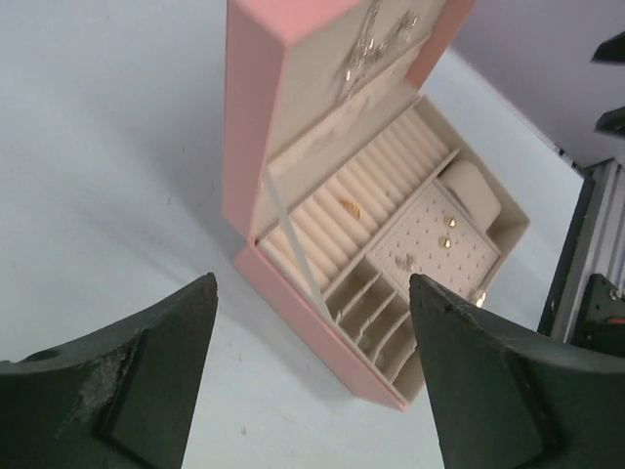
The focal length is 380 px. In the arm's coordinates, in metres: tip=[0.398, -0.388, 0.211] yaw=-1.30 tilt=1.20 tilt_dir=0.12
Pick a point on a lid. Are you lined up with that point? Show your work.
Lid: at (276, 72)
Spot straight below the gripper: (231, 321)
Offset right in the image ≈ -0.025 m (measured parallel to the ground, though from here the point appears right of the landing spot)
Offset up in the image ≈ 0.065 m
Image right, in the arm's axes = (cos(yaw), sin(yaw)) = (cos(-1.30), sin(-1.30)) = (0.267, -0.964)
Image up, in the arm's axes = (-sin(yaw), cos(yaw)) = (0.964, 0.267)
Move = offset right * image right + offset up * image up = -0.025 * (0.267, -0.964) + 0.065 * (0.964, 0.267) = (0.056, 0.041) m
New position = tip + move = (0.398, -0.388) + (0.056, 0.041) = (0.454, -0.347) m
Length of the move = sqrt(0.056^2 + 0.041^2) = 0.069 m
Lined up (within 0.02 m)? 0.069 >= 0.02, so no
